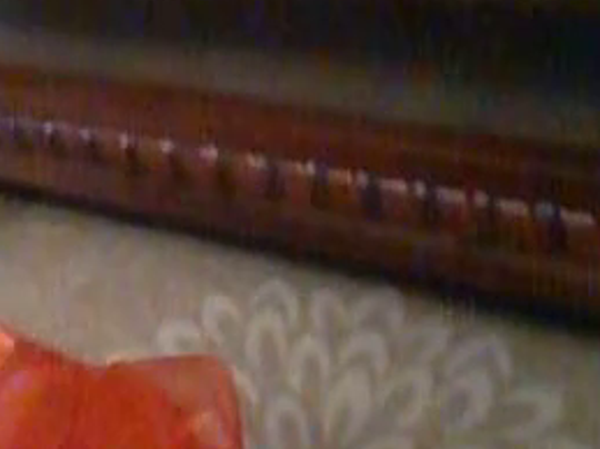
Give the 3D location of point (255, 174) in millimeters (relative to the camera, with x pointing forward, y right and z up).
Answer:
(600, -37, 29)

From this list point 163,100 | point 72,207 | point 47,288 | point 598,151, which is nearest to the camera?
point 598,151

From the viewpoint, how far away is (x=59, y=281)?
0.719 metres

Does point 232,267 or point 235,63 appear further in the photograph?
point 232,267

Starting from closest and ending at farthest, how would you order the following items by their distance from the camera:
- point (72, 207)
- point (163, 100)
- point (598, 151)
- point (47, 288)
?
1. point (598, 151)
2. point (163, 100)
3. point (47, 288)
4. point (72, 207)

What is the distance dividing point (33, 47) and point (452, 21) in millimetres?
345

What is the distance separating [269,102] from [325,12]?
0.242ft

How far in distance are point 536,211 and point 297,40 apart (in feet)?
0.602

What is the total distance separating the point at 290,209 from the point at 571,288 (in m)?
0.199

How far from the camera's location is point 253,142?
0.595 meters

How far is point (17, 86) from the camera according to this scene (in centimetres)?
64.6

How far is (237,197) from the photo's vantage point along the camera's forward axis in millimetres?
615

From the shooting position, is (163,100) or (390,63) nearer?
(390,63)

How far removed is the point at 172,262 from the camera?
2.397 feet

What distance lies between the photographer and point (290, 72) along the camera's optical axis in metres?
0.571

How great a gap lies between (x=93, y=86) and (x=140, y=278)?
160 millimetres

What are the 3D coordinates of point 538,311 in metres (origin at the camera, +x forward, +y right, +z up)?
(0.668, 0.191, -0.055)

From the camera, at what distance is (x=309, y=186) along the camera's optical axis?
0.589 metres

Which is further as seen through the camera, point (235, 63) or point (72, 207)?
point (72, 207)

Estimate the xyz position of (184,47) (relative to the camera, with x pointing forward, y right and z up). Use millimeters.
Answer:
(587, -92, 103)

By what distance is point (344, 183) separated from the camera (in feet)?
1.903

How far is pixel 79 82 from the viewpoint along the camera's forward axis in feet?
2.061

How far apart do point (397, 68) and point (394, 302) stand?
19.4 centimetres
